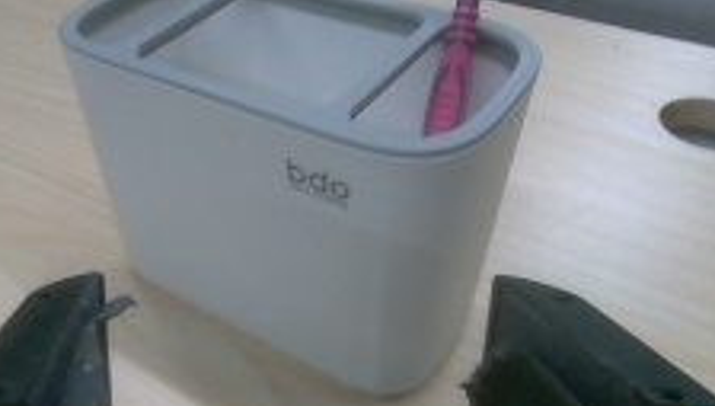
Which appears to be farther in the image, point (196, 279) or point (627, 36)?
point (627, 36)

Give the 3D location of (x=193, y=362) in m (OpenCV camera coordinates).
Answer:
(-0.063, 0.062, 0.258)

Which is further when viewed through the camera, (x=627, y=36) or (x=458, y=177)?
(x=627, y=36)

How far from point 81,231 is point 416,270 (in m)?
0.181

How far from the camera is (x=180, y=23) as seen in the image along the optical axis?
23.2 cm

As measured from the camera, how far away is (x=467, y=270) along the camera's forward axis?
0.767 ft

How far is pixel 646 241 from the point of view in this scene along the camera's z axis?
1.069 ft

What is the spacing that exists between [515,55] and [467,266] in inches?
2.56

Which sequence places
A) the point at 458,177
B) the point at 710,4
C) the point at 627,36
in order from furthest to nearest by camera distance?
the point at 710,4
the point at 627,36
the point at 458,177

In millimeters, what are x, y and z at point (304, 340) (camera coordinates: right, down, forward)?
(-19, 49, 247)

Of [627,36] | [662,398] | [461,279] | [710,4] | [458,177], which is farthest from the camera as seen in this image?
[710,4]

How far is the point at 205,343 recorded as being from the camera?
266 mm

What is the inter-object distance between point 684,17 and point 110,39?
6.013ft

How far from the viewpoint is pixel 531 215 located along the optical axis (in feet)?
1.103

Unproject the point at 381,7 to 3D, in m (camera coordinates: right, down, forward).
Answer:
(0.007, -0.064, 0.241)

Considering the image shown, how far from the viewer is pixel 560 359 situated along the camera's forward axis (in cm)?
8.6

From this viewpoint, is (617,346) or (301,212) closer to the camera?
(617,346)

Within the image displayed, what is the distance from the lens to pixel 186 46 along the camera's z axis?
0.793 feet

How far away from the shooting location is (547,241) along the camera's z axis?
0.323 meters

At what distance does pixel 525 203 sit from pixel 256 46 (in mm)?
148

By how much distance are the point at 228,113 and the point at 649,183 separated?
236 mm

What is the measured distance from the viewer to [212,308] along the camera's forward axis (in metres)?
0.269

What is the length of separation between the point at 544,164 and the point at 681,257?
0.253 ft
